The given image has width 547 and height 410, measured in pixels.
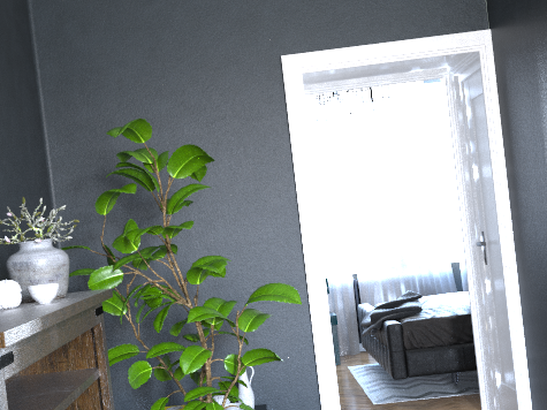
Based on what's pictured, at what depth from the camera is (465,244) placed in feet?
21.8

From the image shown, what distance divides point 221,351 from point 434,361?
229 cm

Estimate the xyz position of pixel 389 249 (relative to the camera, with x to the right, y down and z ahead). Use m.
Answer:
(1.14, 0.44, 10.22)

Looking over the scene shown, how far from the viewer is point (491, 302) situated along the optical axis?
21.2 feet

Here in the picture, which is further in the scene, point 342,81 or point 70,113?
point 342,81

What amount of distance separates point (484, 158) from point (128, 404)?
2580 mm

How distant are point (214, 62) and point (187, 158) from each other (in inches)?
52.4

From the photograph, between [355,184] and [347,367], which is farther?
[355,184]

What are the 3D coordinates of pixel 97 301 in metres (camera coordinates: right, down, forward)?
(-0.68, 0.37, 3.88)

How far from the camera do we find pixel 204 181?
5673mm

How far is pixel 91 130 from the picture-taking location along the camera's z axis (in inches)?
223

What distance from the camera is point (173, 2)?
570 cm

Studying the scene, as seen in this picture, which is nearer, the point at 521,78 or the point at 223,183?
the point at 521,78

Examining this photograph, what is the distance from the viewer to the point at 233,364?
465cm

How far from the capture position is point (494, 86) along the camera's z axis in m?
5.69

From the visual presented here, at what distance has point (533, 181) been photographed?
203 inches

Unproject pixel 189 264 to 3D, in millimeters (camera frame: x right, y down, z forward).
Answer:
(-468, 330, 5659)

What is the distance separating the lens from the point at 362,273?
10.2 metres

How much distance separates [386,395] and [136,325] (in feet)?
8.82

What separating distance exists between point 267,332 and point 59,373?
1.72m

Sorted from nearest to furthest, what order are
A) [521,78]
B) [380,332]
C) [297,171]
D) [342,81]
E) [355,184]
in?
[521,78]
[297,171]
[342,81]
[380,332]
[355,184]

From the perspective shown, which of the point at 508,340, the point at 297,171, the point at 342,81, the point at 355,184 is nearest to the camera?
the point at 297,171

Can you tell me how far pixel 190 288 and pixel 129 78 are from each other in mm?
1213
